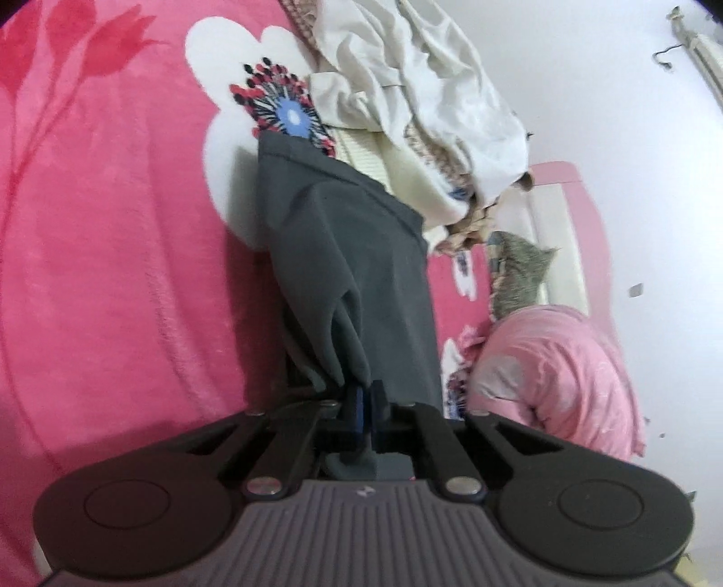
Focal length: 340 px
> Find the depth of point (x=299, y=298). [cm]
14.6 cm
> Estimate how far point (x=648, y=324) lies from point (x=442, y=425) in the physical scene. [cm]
172.3 cm
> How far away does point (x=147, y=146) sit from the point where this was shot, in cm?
12.7 cm
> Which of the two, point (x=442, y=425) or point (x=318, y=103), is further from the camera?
point (x=318, y=103)
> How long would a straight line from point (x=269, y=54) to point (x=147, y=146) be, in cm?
17.4 cm
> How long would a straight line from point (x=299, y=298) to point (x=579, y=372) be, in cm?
53.5 cm
